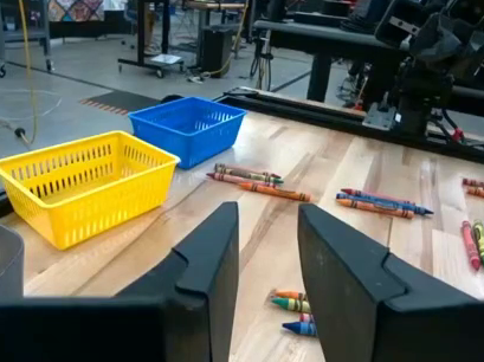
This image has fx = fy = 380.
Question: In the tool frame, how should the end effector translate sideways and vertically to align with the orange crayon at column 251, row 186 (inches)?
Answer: Right 0.4 in, then down 6.0 in.

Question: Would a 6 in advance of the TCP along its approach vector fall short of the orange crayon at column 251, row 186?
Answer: Yes.

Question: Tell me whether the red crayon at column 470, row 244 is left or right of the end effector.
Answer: Right.

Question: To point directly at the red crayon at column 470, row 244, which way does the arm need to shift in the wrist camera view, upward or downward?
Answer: Down.

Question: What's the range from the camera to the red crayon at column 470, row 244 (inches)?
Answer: 16.2 in.

